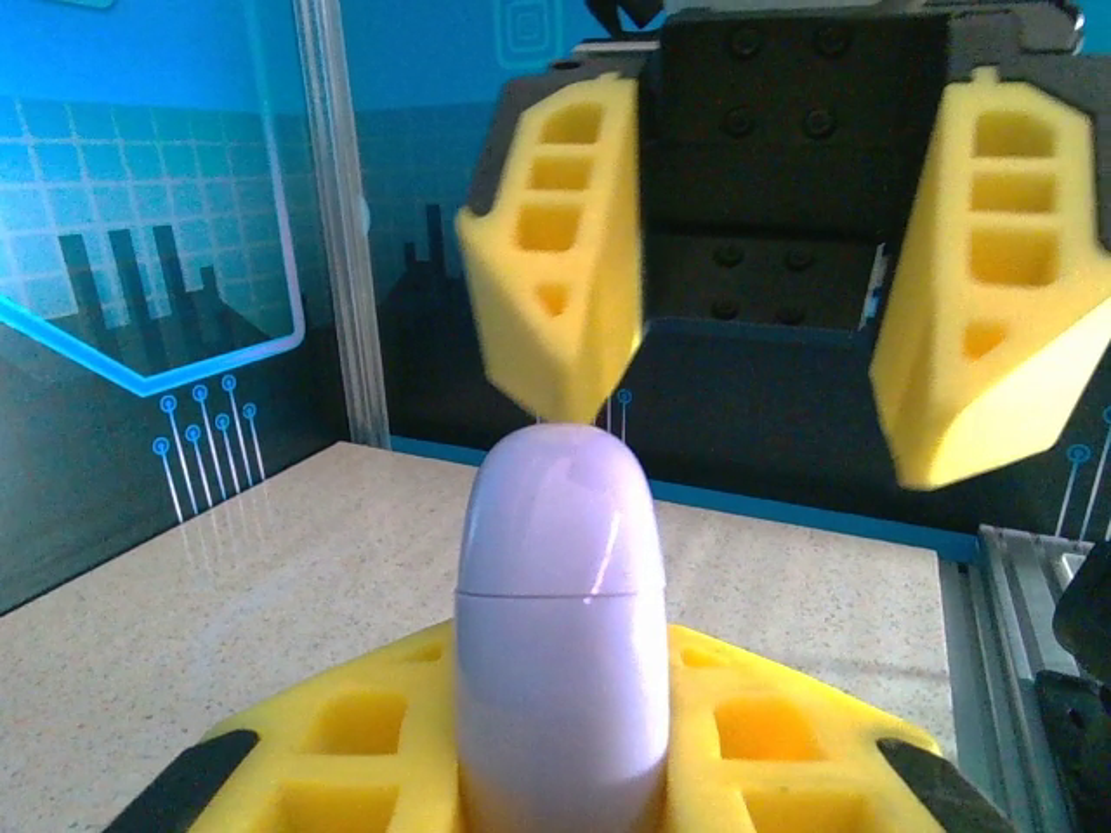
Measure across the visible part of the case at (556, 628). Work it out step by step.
True size ~ 1.8 cm
Edge pixels: (455, 628), (665, 628)
Size in pixels = 665 - 455 = 210 px
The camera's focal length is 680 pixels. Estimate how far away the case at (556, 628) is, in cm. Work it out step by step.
Depth = focal length * true size / size in pixels = 680 * 1.8 / 210 = 5.8 cm
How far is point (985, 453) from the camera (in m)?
0.09
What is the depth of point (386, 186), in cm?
80.8
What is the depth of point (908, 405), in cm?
9.6
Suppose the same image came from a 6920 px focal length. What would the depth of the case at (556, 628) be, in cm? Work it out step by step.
Depth = focal length * true size / size in pixels = 6920 * 1.8 / 210 = 59.3 cm
